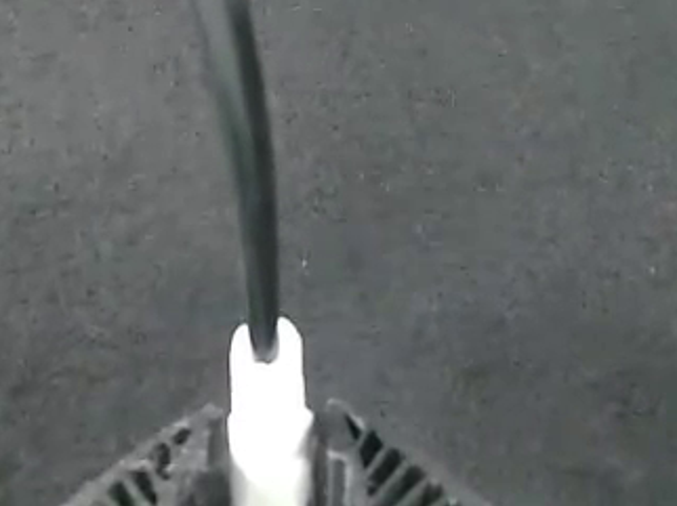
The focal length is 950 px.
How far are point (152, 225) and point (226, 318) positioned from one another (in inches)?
1.10

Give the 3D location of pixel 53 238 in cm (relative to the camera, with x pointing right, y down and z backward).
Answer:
(-6.3, -0.3, -21.3)

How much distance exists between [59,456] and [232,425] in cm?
8.5

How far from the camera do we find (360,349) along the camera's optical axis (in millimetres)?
196

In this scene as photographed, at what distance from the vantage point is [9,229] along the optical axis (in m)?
0.21

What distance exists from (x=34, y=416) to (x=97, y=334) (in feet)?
0.07

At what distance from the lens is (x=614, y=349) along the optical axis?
0.19 meters

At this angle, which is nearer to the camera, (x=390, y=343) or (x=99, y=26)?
(x=390, y=343)

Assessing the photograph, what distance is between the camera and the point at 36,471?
0.20 m

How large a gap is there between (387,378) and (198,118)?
7.5 centimetres

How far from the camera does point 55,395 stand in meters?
0.20

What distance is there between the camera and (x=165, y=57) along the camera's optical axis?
0.23m

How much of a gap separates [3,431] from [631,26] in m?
0.16

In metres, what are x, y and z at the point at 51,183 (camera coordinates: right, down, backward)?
(-0.065, -0.016, -0.218)

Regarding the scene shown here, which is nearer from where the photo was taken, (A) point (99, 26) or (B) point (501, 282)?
(B) point (501, 282)

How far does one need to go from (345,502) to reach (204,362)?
0.292ft

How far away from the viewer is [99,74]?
22.7 cm

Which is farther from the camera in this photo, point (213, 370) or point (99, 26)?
point (99, 26)

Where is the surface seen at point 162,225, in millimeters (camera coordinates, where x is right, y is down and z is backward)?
(-39, -6, -211)

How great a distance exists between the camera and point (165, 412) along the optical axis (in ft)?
0.64

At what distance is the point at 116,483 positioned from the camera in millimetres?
111
